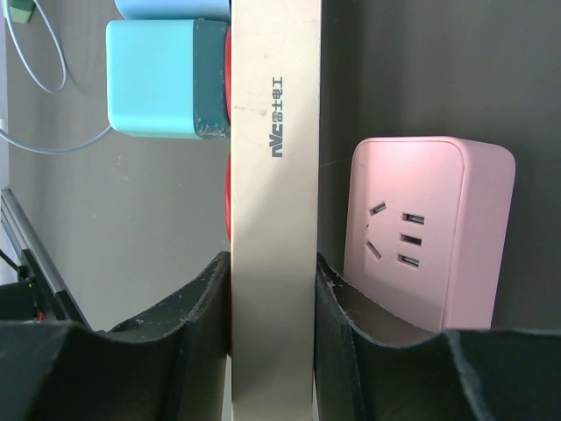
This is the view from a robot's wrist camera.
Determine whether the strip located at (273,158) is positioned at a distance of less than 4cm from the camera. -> no
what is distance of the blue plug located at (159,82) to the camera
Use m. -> 0.124m
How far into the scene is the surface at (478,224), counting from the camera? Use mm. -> 92mm
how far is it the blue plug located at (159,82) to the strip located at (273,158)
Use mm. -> 53mm
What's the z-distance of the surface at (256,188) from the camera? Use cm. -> 11.1cm
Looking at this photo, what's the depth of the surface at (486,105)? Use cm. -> 11.3cm
